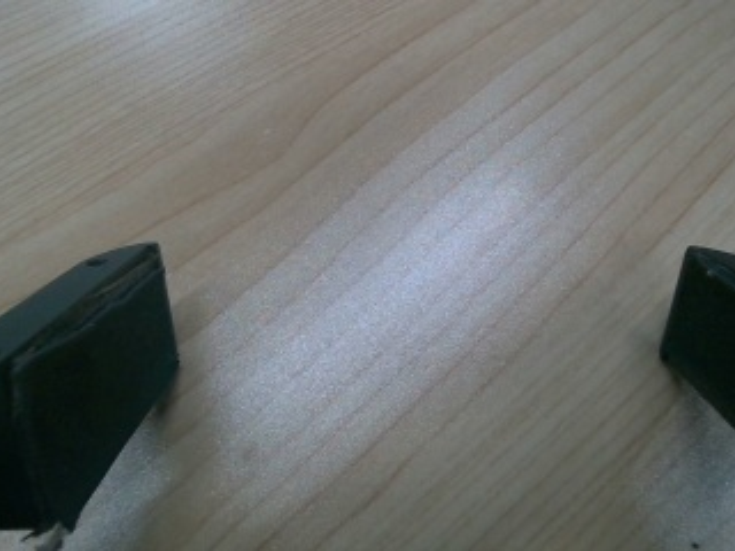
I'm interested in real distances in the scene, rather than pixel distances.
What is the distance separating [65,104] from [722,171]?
0.16m

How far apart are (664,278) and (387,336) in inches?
2.39

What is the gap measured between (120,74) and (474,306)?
103mm

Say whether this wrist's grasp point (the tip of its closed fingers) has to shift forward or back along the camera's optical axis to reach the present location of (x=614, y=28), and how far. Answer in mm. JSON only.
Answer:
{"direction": "forward", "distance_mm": 18}

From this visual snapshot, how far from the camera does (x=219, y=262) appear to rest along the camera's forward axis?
0.347ft

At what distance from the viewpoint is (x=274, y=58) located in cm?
12.6

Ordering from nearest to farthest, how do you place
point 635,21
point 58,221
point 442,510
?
point 442,510
point 58,221
point 635,21

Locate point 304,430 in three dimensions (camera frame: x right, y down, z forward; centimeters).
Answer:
(-1.2, 2.9, 9.3)

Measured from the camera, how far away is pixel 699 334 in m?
0.08

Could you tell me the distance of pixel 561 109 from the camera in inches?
4.71

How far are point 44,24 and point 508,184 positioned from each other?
0.410ft

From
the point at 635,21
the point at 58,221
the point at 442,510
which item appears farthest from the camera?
the point at 635,21

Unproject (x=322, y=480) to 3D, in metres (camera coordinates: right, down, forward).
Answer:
(-0.008, 0.037, 0.090)

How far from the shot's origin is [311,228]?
0.356 ft

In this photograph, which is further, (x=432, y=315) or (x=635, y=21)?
(x=635, y=21)

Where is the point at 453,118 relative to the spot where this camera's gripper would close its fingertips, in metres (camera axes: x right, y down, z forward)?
(0.007, -0.040, 0.008)

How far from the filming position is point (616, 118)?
0.389 ft

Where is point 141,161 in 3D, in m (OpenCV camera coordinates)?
(-0.051, -0.026, 0.115)

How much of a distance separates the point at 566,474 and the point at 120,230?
10.3cm

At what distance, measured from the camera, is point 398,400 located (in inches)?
3.74

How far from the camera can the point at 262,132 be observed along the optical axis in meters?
0.12

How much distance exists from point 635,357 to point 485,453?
0.04 metres

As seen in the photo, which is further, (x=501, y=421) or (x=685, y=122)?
(x=685, y=122)

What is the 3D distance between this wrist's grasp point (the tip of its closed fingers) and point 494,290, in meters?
0.01

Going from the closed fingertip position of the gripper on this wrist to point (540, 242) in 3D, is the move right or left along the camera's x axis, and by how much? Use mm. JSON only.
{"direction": "right", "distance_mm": 24}

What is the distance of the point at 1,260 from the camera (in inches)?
4.20
